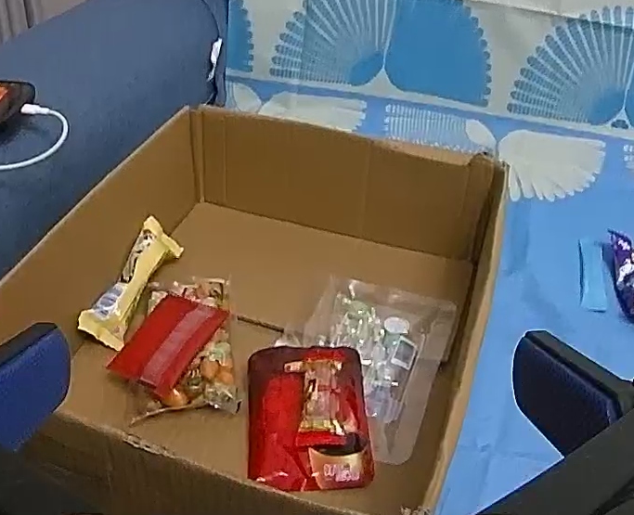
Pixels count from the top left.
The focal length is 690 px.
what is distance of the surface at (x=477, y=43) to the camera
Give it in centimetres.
78.7 cm, roughly.
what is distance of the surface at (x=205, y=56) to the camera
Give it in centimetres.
80.3 cm, roughly.
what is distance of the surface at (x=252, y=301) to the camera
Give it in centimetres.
55.1 cm, roughly.
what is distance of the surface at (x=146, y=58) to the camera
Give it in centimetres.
69.6 cm, roughly.
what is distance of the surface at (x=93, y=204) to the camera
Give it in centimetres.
48.4 cm, roughly.
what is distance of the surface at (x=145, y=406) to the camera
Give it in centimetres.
44.8 cm, roughly.
